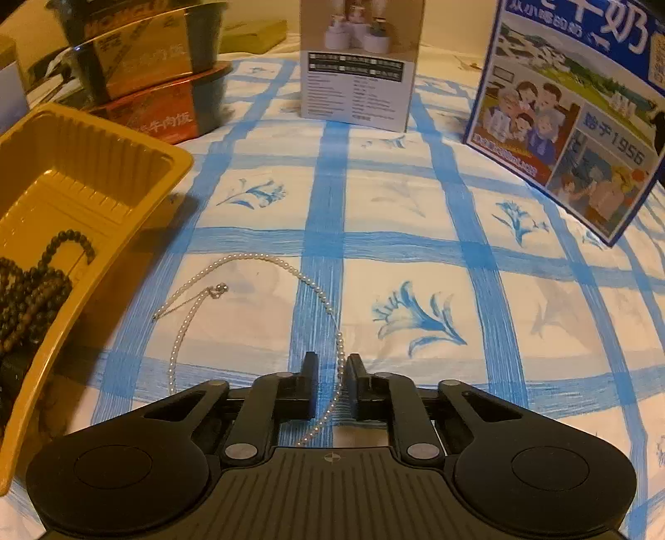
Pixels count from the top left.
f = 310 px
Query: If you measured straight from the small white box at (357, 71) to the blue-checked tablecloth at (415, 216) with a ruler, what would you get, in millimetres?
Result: about 197 millimetres
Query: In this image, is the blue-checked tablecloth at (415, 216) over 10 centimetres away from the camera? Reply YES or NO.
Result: YES
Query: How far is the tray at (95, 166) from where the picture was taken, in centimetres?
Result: about 20.8 centimetres
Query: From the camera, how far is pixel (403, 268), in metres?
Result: about 0.210 metres
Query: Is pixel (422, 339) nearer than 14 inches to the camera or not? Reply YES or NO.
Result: YES
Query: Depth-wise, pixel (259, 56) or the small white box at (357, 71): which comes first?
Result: the small white box at (357, 71)
